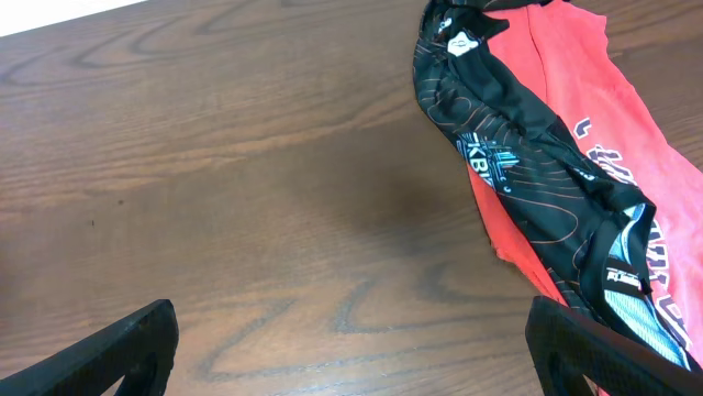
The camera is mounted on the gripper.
The spot at pixel x=66, y=271 lies at roughly 16 inches from the camera.
Seen from the camera, of the spot at pixel x=181, y=63 and the spot at pixel x=637, y=154 the further one is the spot at pixel x=181, y=63.
The distance of the spot at pixel x=253, y=374 from the spot at pixel x=208, y=295 is about 4 inches.
In this image, the depth of the spot at pixel x=406, y=107 is roughly 17 inches.
